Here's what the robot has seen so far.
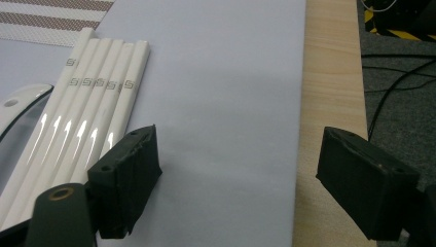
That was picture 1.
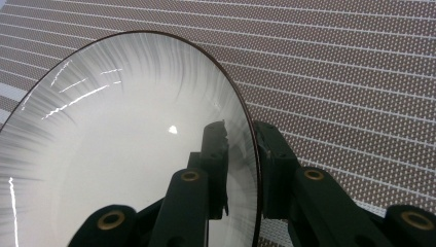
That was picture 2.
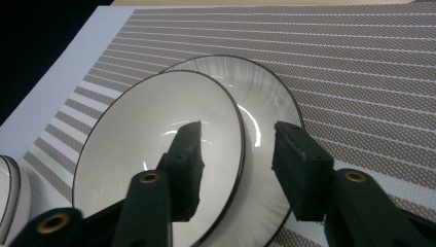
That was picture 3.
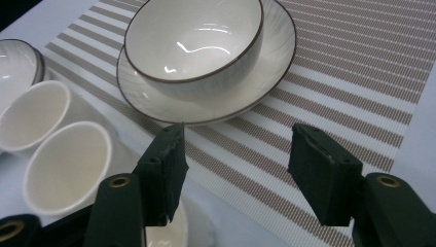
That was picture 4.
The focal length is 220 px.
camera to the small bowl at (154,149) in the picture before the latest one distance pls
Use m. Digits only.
0.183

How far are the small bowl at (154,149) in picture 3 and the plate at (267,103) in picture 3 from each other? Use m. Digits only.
0.098

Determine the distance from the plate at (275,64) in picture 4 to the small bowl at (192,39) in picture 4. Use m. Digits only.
0.088

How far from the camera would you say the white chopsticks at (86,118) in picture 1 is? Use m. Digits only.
0.114

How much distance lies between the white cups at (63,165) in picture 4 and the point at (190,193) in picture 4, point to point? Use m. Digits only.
0.099

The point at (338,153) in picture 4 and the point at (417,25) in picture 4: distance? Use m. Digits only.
0.243

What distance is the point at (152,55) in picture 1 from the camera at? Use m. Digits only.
0.139

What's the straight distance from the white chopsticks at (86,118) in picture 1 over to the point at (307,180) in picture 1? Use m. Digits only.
0.118

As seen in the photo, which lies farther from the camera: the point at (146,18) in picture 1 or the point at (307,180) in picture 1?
point at (146,18) in picture 1

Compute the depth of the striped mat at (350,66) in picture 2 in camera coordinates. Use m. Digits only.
0.134

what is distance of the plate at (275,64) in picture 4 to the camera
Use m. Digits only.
0.218

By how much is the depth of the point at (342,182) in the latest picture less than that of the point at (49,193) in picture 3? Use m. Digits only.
0.186

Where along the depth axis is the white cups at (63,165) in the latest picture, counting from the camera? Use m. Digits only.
0.167

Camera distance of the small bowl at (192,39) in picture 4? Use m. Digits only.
0.230

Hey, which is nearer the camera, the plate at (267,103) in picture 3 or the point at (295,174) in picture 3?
point at (295,174) in picture 3

